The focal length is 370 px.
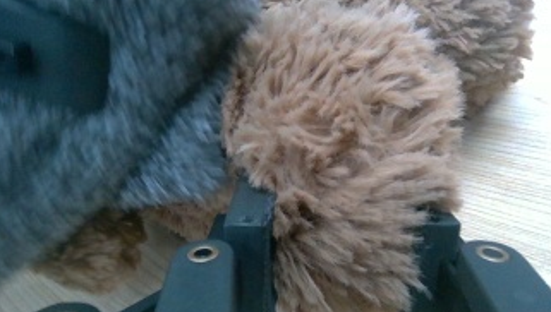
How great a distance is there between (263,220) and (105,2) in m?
0.064

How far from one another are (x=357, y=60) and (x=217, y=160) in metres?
0.053

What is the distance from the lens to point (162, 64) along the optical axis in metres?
0.101

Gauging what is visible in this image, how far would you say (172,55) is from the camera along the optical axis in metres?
0.101

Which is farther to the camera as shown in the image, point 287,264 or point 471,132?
point 471,132

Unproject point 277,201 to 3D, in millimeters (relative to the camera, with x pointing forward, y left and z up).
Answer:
(79, 0, -10)

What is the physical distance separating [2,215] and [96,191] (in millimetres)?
25

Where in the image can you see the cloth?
[42,129]

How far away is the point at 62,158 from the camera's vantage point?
105 millimetres

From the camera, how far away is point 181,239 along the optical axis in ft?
0.659

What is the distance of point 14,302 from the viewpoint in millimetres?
214

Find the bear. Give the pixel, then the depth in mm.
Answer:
(351, 129), 77 mm

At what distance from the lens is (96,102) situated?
0.332 feet

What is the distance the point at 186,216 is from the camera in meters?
0.122

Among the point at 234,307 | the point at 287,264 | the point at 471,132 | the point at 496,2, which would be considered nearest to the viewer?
the point at 234,307

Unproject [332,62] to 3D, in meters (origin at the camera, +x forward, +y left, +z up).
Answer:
(0.082, -0.013, 0.020)

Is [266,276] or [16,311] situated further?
[16,311]

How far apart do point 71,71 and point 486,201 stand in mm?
156

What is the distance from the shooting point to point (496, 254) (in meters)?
0.068
